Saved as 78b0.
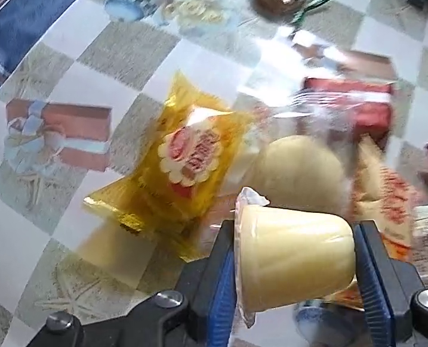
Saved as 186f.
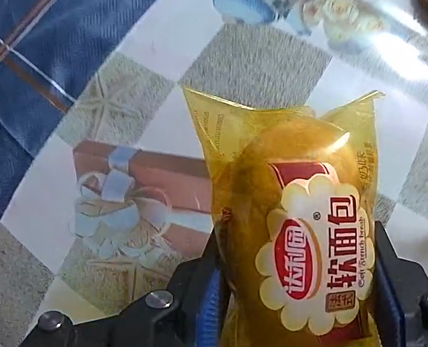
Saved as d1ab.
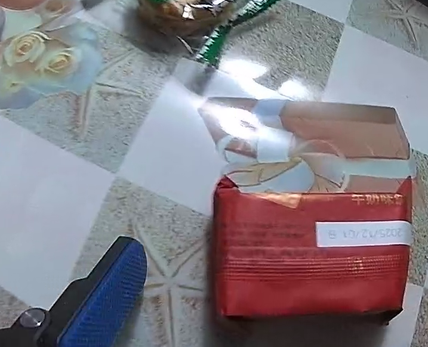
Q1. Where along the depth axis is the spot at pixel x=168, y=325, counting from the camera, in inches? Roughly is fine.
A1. 5 in

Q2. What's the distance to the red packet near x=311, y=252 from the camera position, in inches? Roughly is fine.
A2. 4 in

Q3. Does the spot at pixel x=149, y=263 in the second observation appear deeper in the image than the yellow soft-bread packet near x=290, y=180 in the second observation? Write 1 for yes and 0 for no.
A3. 1

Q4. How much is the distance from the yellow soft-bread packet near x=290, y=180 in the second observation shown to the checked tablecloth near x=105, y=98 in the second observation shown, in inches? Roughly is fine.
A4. 6 in

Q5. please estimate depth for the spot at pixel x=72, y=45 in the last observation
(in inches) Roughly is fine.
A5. 6 in

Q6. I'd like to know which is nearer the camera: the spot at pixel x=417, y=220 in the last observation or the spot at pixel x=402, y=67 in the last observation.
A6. The spot at pixel x=417, y=220 in the last observation

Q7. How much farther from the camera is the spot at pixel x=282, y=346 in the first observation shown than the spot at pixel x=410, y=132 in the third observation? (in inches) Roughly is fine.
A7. 2 in

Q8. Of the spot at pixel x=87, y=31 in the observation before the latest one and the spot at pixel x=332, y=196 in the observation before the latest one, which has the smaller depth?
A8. The spot at pixel x=332, y=196 in the observation before the latest one

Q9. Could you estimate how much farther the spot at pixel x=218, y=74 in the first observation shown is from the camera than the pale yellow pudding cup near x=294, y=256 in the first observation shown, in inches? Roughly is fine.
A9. 7 in

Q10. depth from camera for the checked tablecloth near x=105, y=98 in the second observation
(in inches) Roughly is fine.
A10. 8 in

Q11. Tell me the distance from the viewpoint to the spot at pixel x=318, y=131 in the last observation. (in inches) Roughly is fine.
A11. 6 in

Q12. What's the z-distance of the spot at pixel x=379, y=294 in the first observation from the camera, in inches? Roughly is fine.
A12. 3 in

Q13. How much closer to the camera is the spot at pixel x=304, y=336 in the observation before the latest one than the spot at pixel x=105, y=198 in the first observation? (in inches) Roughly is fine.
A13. 5 in

